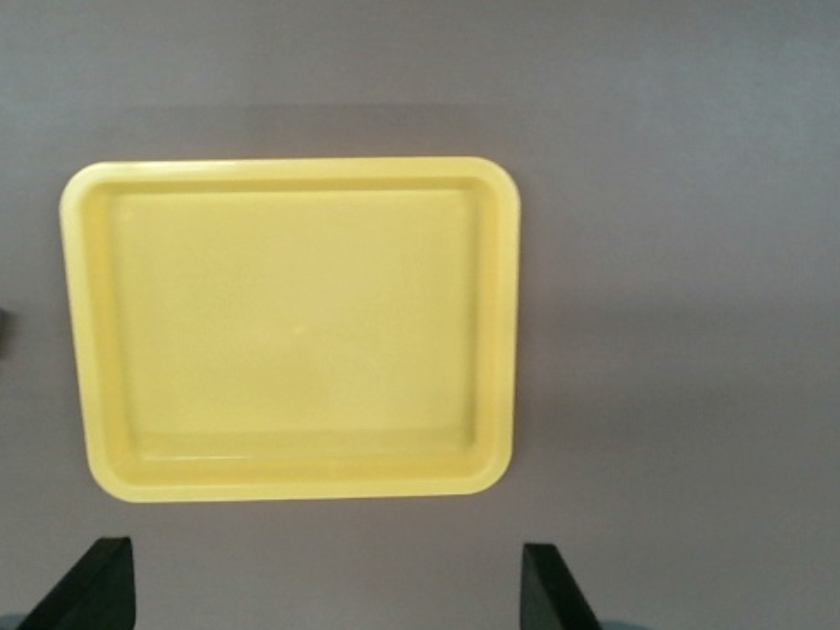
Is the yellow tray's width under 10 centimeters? no
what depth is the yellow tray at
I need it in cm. 52.9 centimeters, roughly.
